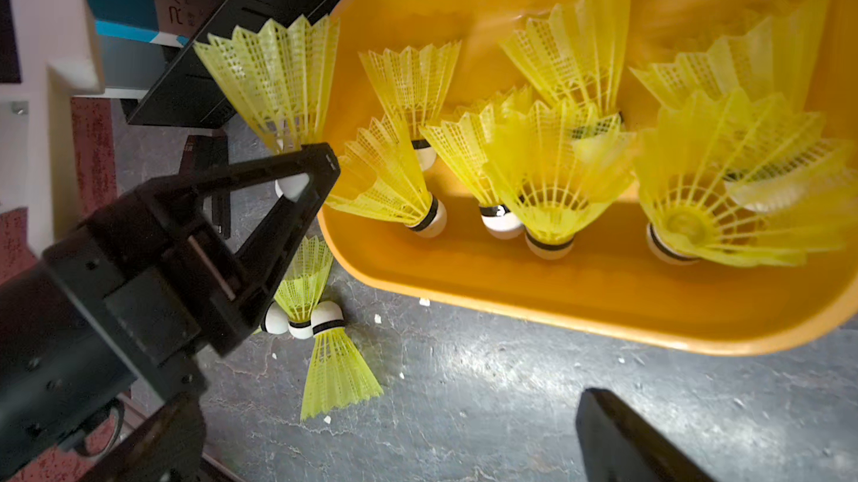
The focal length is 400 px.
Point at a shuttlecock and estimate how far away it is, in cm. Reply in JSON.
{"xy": [409, 75], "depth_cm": 22.6}
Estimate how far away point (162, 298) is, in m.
0.125
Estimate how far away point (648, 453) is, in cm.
7.2
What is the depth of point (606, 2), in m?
0.169
